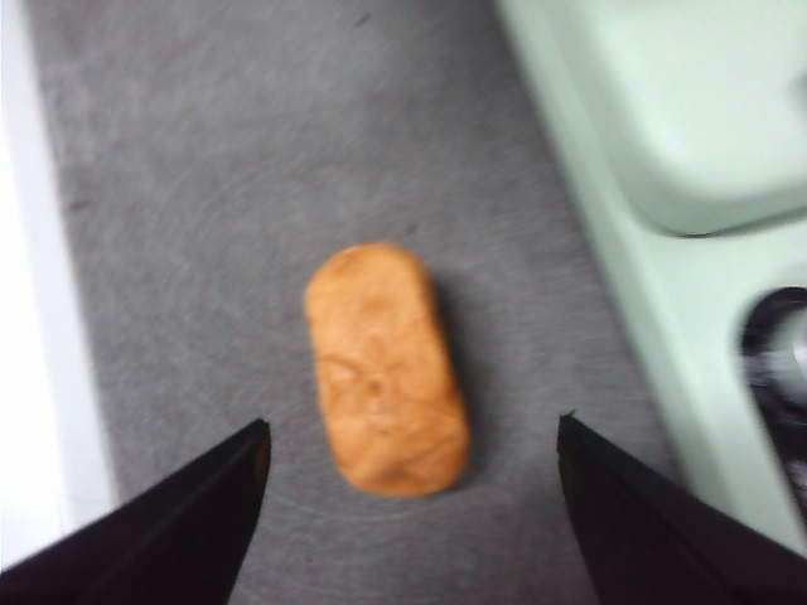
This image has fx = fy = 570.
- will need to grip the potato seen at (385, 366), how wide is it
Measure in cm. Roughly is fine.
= 5
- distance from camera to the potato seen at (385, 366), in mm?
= 192
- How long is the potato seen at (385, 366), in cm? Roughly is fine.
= 9
